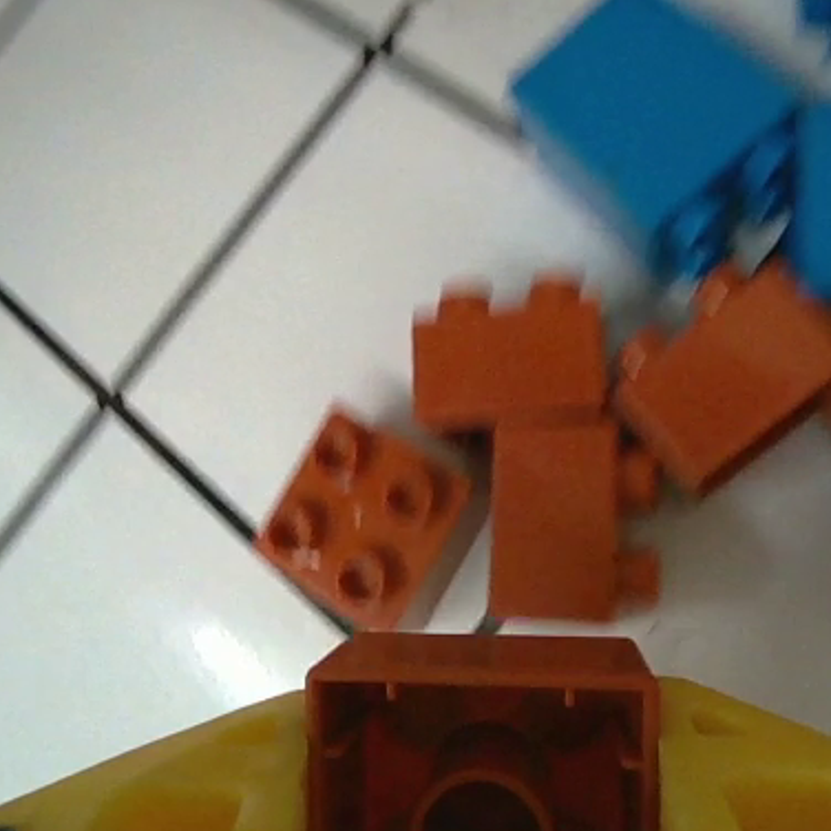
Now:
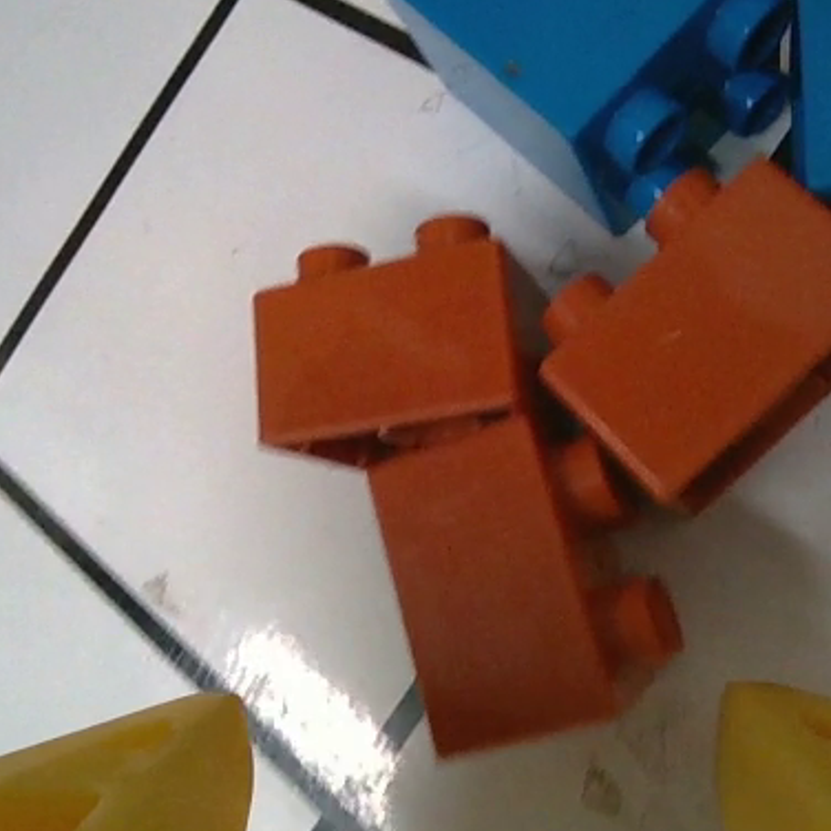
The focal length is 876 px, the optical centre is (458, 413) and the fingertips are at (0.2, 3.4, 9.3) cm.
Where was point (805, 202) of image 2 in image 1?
[808, 289]
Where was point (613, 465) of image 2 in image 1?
[654, 460]
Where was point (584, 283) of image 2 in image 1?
[649, 333]
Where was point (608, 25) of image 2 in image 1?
[682, 148]
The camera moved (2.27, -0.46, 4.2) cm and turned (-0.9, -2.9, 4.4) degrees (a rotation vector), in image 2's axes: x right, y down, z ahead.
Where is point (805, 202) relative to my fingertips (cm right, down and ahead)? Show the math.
Same point in image 1: (808, 289)
Lens distortion: small
Corrected for the turn = (808, 289) rotated by (0.9, 2.9, -4.4) degrees = (850, 243)
Shift in x = 850 - 805 = 45 px
Pixels from centre = 850 - 458 = 392 px
Depth = (focal length × move right - pixels from centre × move ahead) / shift = (876 × 2.27 - 392 × 4.2) / 45 = (1988.52 - 1646.4) / 45 = 342.12 / 45 = 7.6 cm
Right of the camera = (x - centre x) × depth / focal length = (805 - 458) × 7.6 / 876 = 3.0 cm
Down from the camera = (y - centre y) × depth / focal length = (202 - 413) × 7.6 / 876 = -1.8 cm
From the fingertips = (right, down, depth) - fingertips = (3.0, -1.8, 7.6) - (0.2, 3.4, 9.3) = (2.8, -5.2, -1.7) cm
Between the fingers? no
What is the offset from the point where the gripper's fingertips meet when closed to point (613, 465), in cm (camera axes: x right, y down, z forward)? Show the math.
Same point in image 1: (654, 460)
Lens distortion: small
Corrected for the turn = (654, 460) rotated by (0.9, 2.9, -4.4) degrees = (704, 430)
Shift in x = 704 - 613 = 91 px
Pixels from centre = 704 - 458 = 246 px
Depth = (focal length × move right - pixels from centre × move ahead) / shift = (876 × 2.27 - 246 × 4.2) / 91 = (1988.52 - 1033.2) / 91 = 955.32 / 91 = 10.5 cm
Right of the camera = (x - centre x) × depth / focal length = (613 - 458) × 10.5 / 876 = 1.9 cm
Down from the camera = (y - centre y) × depth / focal length = (465 - 413) × 10.5 / 876 = 0.6 cm
From the fingertips = (right, down, depth) - fingertips = (1.9, 0.6, 10.5) - (0.2, 3.4, 9.3) = (1.7, -2.8, 1.2) cm
Between the fingers? no
